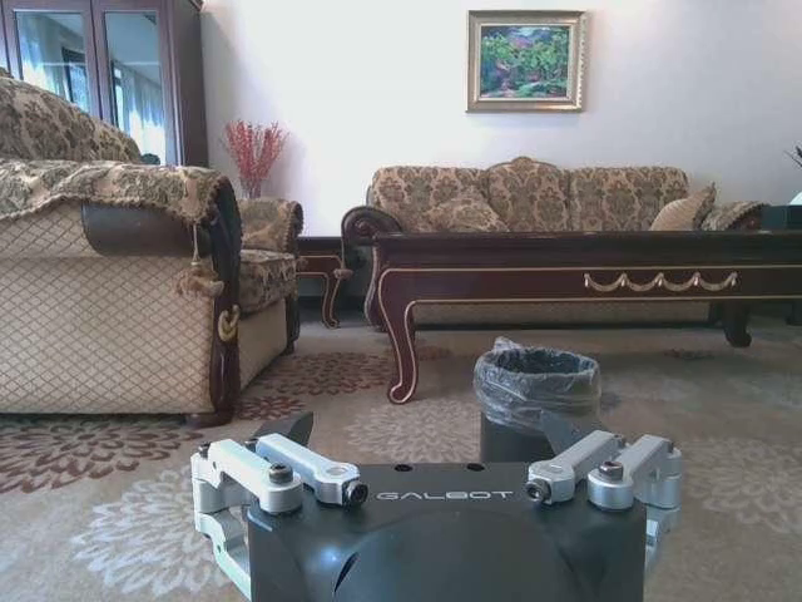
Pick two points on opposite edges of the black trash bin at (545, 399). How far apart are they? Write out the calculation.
Physical size ≈ 21.0 cm
Edges: (479, 399), (598, 399)
Apparent size = 598 - 479 = 119 px
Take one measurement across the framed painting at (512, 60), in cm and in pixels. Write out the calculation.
Physical size ≈ 77.8 cm
Edges: (469, 60), (584, 60)
Apparent size = 584 - 469 = 115 px
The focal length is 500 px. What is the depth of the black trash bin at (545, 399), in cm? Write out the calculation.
Depth = focal length * physical size / apparent size = 500 * 21.0 / 119 = 88.2 cm
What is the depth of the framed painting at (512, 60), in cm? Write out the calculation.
Depth = focal length * physical size / apparent size = 500 * 77.8 / 115 = 338.3 cm
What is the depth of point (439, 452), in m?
1.150
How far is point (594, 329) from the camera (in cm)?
267.0
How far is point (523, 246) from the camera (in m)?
1.420
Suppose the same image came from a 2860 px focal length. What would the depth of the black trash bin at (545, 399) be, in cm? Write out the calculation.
Depth = focal length * physical size / apparent size = 2860 * 21.0 / 119 = 504.7 cm
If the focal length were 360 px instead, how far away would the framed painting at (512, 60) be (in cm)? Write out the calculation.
Depth = focal length * physical size / apparent size = 360 * 77.8 / 115 = 243.5 cm
